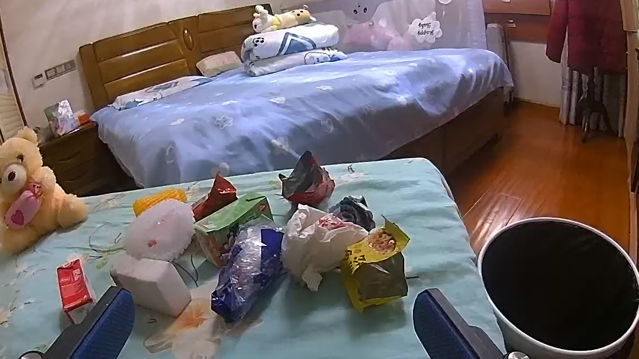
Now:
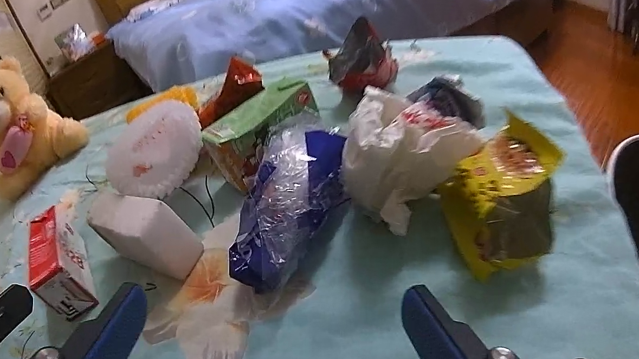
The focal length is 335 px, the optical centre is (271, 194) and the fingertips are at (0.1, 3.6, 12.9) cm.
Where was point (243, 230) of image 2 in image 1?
[220, 283]
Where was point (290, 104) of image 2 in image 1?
[253, 211]
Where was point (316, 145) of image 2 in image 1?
[267, 237]
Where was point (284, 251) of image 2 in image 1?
[244, 295]
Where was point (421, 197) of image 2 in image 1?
[329, 270]
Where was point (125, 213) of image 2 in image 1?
[143, 268]
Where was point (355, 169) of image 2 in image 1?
[286, 251]
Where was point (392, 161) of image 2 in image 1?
[307, 247]
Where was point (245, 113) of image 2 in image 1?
[223, 215]
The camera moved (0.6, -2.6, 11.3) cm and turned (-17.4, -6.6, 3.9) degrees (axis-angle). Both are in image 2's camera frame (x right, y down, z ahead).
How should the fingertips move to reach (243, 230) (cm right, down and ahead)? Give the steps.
Same point in image 1: (220, 283)
Lens distortion: too large to triangulate
Depth by eye ~ 16.2 cm
Right of the camera = (x - centre x) * depth / focal length = (243 - 271) * 16.2 / 335 = -1.4 cm
Down from the camera = (y - centre y) * depth / focal length = (230 - 194) * 16.2 / 335 = 1.7 cm
Offset = (right, down, depth) - fingertips = (-1.4, 1.7, 16.2) - (0.1, 3.6, 12.9) = (-1.5, -1.9, 3.3) cm
Would closing now pinch that exact spot? no
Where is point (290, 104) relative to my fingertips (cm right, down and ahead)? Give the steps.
Same point in image 1: (253, 211)
Lens distortion: small
With the camera's turn undone = (253, 211) rotated by (17.4, 6.6, -3.9) degrees = (290, 107)
Disparity in y = 107 - 104 = 3 px, too small to triangulate
Depth by eye ~ 21.8 cm
Right of the camera ~ 1.3 cm
Down from the camera ~ -6.0 cm
Offset = (right, down, depth) - fingertips = (1.3, -6.0, 21.8) - (0.1, 3.6, 12.9) = (1.2, -9.6, 8.9) cm
Would closing now pinch that exact spot? no
